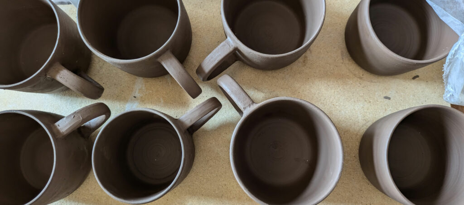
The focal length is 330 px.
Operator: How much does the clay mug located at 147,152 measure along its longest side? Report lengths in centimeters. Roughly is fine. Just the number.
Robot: 13
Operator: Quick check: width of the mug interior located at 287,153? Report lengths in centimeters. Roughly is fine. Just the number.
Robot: 9
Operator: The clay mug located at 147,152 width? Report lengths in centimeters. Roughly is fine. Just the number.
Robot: 8
